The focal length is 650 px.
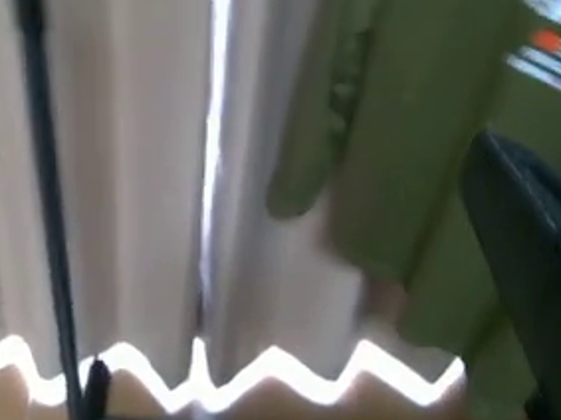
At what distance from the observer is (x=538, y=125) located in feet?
1.847

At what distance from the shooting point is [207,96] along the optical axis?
2.358 feet

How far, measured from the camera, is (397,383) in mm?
1169

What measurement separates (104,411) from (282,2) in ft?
2.468

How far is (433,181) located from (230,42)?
251 millimetres

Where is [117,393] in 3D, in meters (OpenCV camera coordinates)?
(-0.285, 0.320, 1.107)

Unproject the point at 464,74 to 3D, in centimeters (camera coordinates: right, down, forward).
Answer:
(15.7, -11.9, 59.0)

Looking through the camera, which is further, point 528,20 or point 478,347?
point 478,347

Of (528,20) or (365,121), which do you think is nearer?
(528,20)

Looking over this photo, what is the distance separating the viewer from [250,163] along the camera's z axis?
0.797 m

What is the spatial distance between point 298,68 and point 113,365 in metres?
0.651

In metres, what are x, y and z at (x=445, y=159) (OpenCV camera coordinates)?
(0.154, -0.049, 0.655)

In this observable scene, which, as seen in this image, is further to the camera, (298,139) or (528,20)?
(298,139)

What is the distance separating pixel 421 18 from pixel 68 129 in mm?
415

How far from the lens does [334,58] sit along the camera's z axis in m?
0.696

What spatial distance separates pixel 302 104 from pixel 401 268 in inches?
8.89

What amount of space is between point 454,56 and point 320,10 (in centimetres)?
15.8

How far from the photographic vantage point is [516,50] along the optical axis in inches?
21.52

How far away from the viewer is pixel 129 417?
1087 mm

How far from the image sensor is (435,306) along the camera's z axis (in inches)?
29.51

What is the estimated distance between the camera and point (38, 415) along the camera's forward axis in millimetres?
1061
